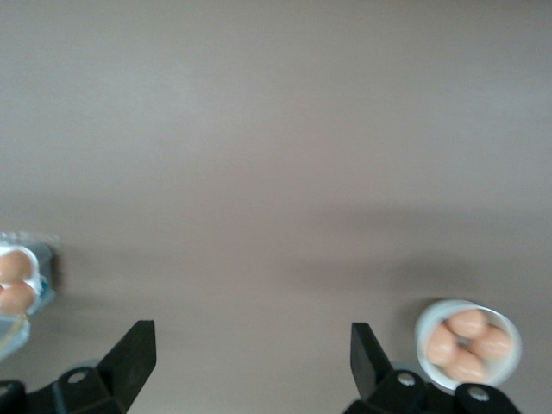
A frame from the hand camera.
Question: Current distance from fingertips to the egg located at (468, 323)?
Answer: roughly 35.7 centimetres

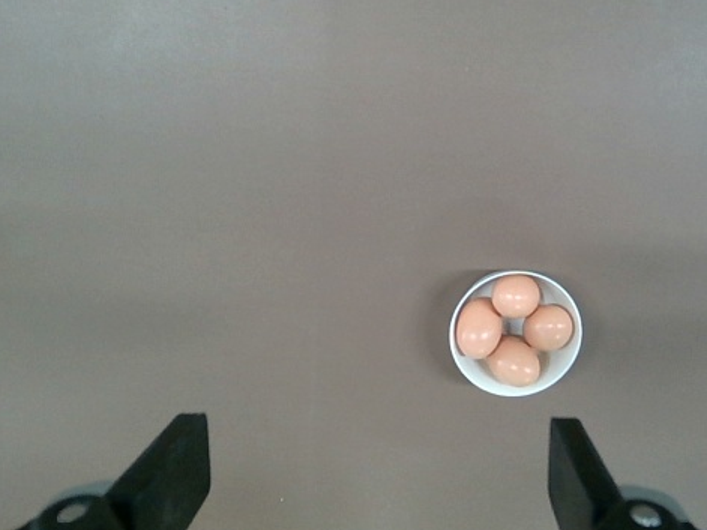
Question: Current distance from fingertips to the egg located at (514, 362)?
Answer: roughly 36.7 centimetres

